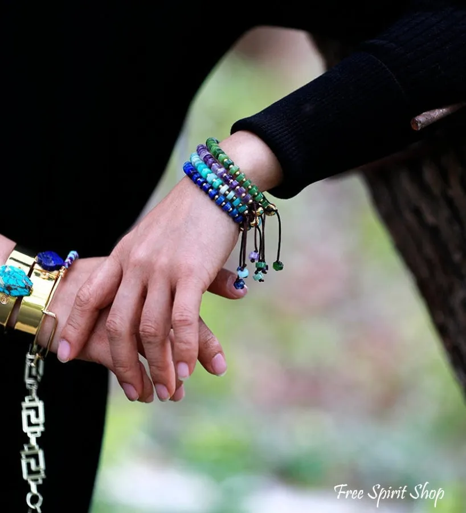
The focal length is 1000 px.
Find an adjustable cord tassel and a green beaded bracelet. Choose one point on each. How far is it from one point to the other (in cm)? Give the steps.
Adjustable cord tassel: pixel (278, 261), depth ~ 67.7 cm
Green beaded bracelet: pixel (239, 176), depth ~ 64.8 cm
Difference in the image plane ~ 6.2 cm
Depth difference = 67.7 - 64.8 = 2.9 cm
Distance = sqrt(difference in the image plane**2 + depth difference**2) = sqrt(6.2**2 + 2.9**2) = 6.8 cm
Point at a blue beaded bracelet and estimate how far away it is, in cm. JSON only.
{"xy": [213, 192], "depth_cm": 64.7}
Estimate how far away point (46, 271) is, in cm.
68.9
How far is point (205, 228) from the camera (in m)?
0.642
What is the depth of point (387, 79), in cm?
66.0
